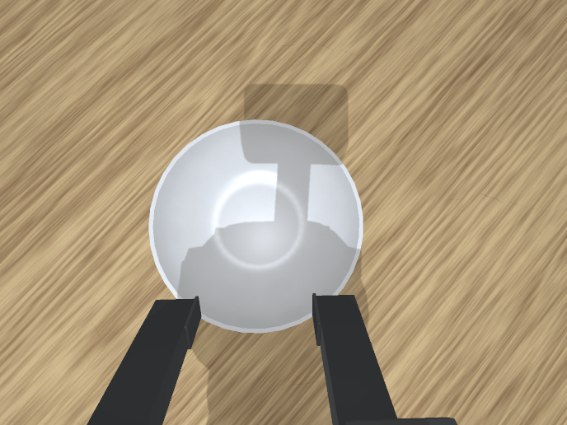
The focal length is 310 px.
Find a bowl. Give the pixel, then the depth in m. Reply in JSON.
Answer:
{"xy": [255, 225], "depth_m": 0.261}

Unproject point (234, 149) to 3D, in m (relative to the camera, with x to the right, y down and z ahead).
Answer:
(-0.040, -0.051, 0.252)

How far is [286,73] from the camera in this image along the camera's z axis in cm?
27.9

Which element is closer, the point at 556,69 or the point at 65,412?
the point at 65,412

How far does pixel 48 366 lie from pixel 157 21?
300 mm

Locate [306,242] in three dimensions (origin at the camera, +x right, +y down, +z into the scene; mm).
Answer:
(19, 25, 262)

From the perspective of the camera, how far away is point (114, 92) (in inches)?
10.57

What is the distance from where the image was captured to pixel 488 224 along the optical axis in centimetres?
27.7

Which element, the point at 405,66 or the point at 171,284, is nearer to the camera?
the point at 171,284

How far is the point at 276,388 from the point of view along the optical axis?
25.3 cm

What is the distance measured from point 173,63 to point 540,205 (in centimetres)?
35.0

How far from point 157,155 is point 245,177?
77 mm

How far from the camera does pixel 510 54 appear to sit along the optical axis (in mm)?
294

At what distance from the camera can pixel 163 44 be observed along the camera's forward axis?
10.83 inches

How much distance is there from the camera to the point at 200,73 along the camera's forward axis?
27.4cm

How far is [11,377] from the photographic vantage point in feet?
0.796

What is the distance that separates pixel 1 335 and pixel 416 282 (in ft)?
1.101

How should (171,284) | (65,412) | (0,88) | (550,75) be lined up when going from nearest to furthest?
(171,284) → (65,412) → (0,88) → (550,75)
